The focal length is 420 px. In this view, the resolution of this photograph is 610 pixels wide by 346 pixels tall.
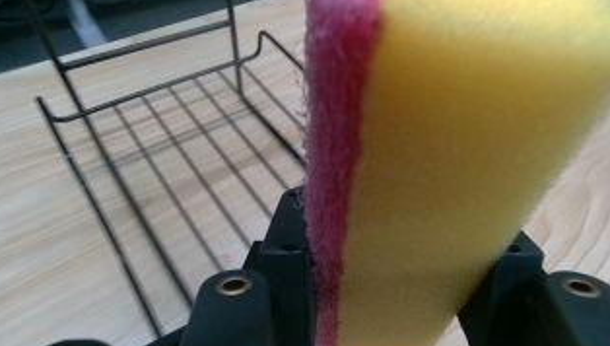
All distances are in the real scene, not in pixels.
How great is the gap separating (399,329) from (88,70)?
0.35 meters

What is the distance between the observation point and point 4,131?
0.30 m

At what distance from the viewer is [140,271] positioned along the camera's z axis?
23.6cm

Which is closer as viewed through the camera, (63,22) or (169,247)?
(169,247)

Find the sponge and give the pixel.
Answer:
[453, 156]

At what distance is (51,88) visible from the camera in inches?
13.10

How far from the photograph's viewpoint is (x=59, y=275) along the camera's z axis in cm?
23.4

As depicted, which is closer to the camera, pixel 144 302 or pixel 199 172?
pixel 144 302

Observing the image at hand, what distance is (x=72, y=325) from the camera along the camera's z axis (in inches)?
8.49

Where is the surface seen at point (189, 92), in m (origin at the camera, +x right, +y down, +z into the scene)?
(-0.088, -0.061, 0.335)

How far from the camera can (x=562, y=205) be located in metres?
0.27

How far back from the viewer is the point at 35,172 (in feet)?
0.92

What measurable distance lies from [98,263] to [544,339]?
9.15 inches

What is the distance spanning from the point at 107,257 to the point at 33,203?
64 mm

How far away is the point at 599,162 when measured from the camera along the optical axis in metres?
0.30

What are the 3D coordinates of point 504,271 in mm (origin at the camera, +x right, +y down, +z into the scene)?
(35, 17, 70)

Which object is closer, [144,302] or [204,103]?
[144,302]

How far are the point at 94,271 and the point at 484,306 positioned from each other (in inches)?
8.68
